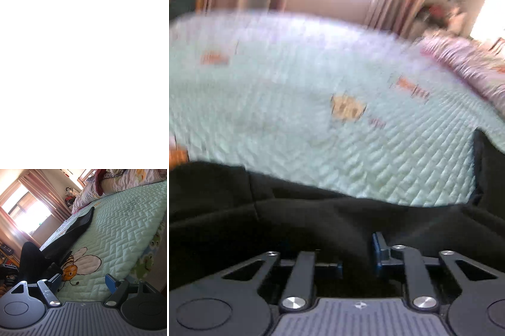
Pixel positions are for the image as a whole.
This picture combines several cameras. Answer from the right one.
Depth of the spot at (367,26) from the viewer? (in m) 1.934 meters
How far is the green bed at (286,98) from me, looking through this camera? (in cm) 39.7 centimeters
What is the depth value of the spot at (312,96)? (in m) 0.424 meters
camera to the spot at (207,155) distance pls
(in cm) 25.9 centimeters
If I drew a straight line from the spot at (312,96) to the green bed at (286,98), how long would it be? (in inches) 2.2 inches
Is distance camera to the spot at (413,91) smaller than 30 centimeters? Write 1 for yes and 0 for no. 0
